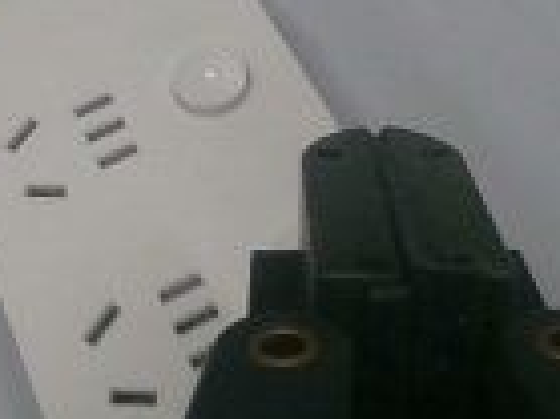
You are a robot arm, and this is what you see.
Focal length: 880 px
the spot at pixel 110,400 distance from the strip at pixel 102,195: 0.04 m
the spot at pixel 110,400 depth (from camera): 0.14 m
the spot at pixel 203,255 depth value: 0.15 m
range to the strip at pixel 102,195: 0.16 m
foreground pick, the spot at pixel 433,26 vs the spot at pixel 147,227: The spot at pixel 147,227
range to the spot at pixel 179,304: 0.15 m
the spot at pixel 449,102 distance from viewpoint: 0.20 m
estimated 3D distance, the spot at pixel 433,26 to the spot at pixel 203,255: 0.09 m
